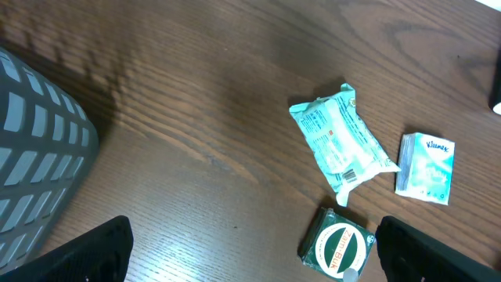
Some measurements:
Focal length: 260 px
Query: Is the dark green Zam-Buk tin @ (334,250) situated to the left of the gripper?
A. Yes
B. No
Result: B
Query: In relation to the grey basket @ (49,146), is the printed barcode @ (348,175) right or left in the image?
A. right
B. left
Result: A
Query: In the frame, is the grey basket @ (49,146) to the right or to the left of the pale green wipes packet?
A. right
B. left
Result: B
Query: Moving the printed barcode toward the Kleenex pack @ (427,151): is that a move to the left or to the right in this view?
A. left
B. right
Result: B
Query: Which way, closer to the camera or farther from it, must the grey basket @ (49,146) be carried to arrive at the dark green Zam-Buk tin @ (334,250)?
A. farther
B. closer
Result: A
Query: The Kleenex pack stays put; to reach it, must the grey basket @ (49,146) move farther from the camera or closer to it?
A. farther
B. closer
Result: A
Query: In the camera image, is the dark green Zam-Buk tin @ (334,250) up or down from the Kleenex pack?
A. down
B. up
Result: A
